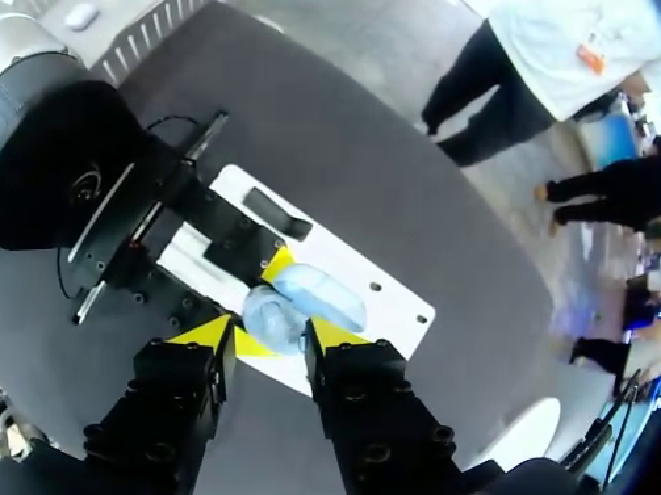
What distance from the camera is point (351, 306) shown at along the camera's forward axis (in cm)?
11.4

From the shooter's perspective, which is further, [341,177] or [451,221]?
[451,221]

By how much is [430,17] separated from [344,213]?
1860 mm

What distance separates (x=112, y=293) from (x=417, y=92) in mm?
1433

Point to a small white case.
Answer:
[79,13]

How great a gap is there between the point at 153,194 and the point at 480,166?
1.529m

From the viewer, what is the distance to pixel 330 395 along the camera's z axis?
0.073m

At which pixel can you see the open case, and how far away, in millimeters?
(318, 294), 112 millimeters

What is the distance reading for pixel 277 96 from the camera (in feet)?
0.871

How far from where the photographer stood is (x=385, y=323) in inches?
11.73

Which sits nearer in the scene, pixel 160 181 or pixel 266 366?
pixel 160 181

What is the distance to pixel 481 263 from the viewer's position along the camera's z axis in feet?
1.157

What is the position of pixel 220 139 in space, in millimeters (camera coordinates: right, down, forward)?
(-108, -108, 248)

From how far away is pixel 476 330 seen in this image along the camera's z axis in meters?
0.352

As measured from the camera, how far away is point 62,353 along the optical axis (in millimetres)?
189

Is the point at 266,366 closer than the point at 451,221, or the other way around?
the point at 266,366

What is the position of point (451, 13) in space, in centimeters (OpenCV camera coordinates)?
(98.7, -161.6, 133.7)

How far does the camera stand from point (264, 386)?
266 mm

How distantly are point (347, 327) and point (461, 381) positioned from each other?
34.5 centimetres
